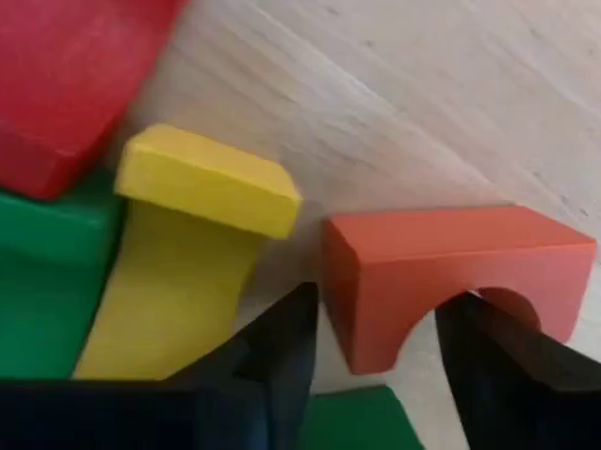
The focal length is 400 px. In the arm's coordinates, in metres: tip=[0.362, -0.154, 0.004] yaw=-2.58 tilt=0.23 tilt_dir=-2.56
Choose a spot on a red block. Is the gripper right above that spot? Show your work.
Red block: at (48, 88)
Going straight down, the gripper lands at: (376, 295)
Offset right in the picture ≈ -0.062 m
Offset up in the picture ≈ 0.054 m
Picture right, in the arm's axes = (cos(yaw), sin(yaw)) = (cos(-2.58), sin(-2.58)) = (-0.846, -0.533)
Picture up, in the arm's axes = (-sin(yaw), cos(yaw)) = (0.533, -0.846)
Move = offset right × picture right + offset up × picture up = -0.062 × (-0.846, -0.533) + 0.054 × (0.533, -0.846) = (0.081, -0.013) m
New position = tip + move = (0.362, -0.154) + (0.081, -0.013) = (0.443, -0.167) m
Length of the move = √(0.081² + (-0.013)²) = 0.082 m
Lined up (within 0.02 m)? 0.082 ≥ 0.02, so no
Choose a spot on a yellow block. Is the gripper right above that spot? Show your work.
Yellow block: at (184, 263)
Going straight down, the gripper lands at: (376, 295)
Offset right in the picture ≈ -0.045 m
Offset up in the picture ≈ 0.022 m
Picture right, in the arm's axes = (cos(yaw), sin(yaw)) = (cos(-2.58), sin(-2.58)) = (-0.846, -0.533)
Picture up, in the arm's axes = (-sin(yaw), cos(yaw)) = (0.533, -0.846)
Move = offset right × picture right + offset up × picture up = -0.045 × (-0.846, -0.533) + 0.022 × (0.533, -0.846) = (0.050, 0.005) m
New position = tip + move = (0.362, -0.154) + (0.050, 0.005) = (0.412, -0.149) m
Length of the move = √(0.050² + 0.005²) = 0.050 m
Lined up (within 0.02 m)? 0.050 ≥ 0.02, so no
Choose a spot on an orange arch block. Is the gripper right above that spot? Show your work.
Orange arch block: at (455, 281)
Going straight down, the gripper lands at: (376, 295)
Offset right in the picture ≈ 0.011 m
Offset up in the picture ≈ 0.013 m
Picture right, in the arm's axes = (cos(yaw), sin(yaw)) = (cos(-2.58), sin(-2.58)) = (-0.846, -0.533)
Picture up, in the arm's axes = (-sin(yaw), cos(yaw)) = (0.533, -0.846)
Move = offset right × picture right + offset up × picture up = 0.011 × (-0.846, -0.533) + 0.013 × (0.533, -0.846) = (-0.002, -0.017) m
New position = tip + move = (0.362, -0.154) + (-0.002, -0.017) = (0.360, -0.171) m
Length of the move = √((-0.002)² + (-0.017)²) = 0.017 m
Lined up (within 0.02 m)? 0.017 < 0.02, so yes
